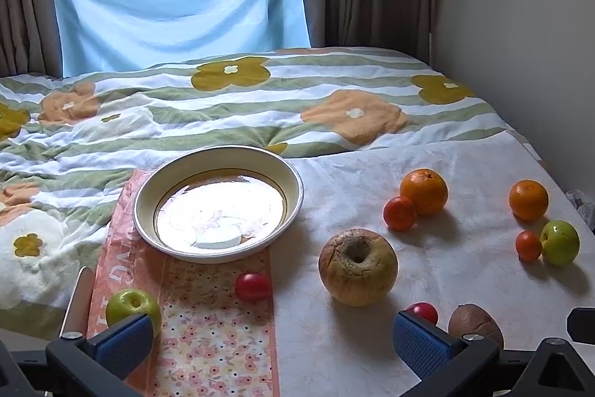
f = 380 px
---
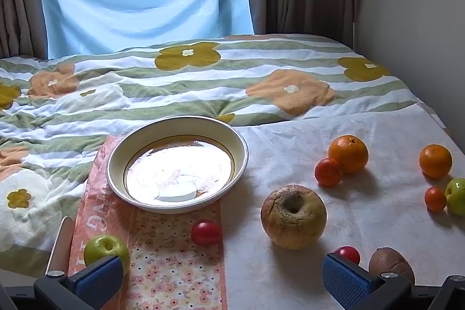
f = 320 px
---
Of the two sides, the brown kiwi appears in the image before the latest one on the right.
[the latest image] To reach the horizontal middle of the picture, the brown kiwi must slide left.
